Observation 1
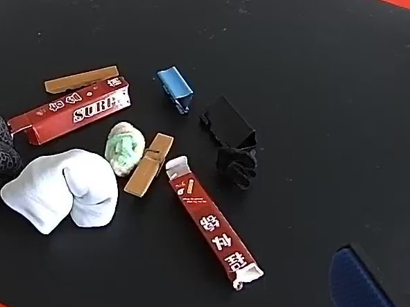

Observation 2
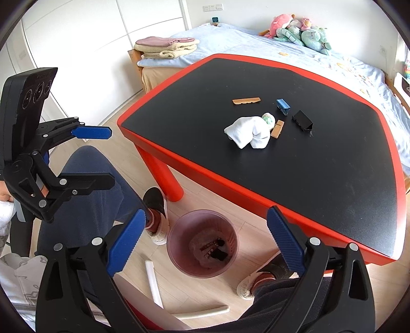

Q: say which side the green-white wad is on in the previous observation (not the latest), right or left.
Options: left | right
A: left
